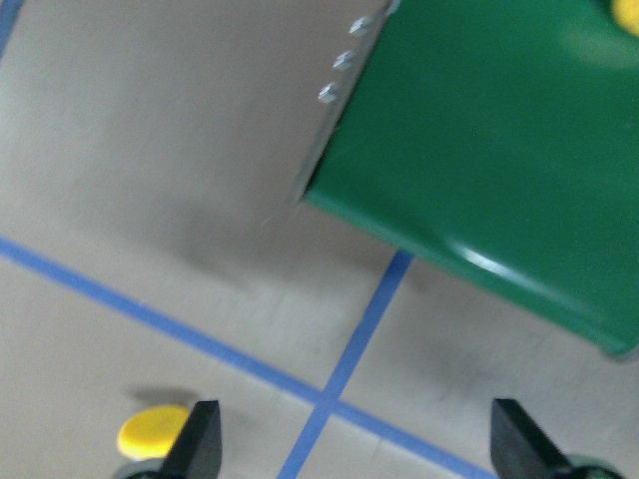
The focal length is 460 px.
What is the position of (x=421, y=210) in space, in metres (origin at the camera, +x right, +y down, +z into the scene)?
(0.039, -0.011, 0.182)

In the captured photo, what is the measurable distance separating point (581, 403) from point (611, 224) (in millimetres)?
133

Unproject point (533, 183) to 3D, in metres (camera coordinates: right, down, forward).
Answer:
(0.083, -0.022, 0.182)

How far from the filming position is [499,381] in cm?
26.2

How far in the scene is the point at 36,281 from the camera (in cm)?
25.1

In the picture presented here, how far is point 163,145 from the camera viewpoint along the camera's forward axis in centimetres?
24.5

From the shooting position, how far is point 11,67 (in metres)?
0.238

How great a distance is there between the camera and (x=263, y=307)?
25.5cm

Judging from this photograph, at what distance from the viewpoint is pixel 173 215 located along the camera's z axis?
249 mm

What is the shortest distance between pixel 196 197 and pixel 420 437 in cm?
18.6

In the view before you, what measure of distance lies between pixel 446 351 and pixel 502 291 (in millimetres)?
83

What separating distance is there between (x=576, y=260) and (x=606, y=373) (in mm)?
119

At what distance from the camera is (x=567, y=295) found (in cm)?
18.7

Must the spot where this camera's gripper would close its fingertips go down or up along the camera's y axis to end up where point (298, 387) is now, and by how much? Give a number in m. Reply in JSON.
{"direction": "down", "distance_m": 0.026}

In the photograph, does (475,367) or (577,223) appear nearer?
(577,223)

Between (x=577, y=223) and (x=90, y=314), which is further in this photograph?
(x=90, y=314)

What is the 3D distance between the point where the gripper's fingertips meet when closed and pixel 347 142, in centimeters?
9.8

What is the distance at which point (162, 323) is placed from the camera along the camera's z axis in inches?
10.06

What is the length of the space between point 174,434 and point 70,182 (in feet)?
0.484

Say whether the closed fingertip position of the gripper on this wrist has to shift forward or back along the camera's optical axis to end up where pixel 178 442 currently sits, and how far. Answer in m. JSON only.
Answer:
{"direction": "back", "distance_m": 0.041}

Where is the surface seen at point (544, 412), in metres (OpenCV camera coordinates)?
(0.127, 0.100, 0.265)

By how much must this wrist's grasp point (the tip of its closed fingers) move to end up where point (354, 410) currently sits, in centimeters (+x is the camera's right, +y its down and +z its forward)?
(0.6, 3.9, 10.2)

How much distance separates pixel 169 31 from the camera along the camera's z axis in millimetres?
238

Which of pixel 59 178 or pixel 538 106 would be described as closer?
pixel 538 106

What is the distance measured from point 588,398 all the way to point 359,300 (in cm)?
14.5
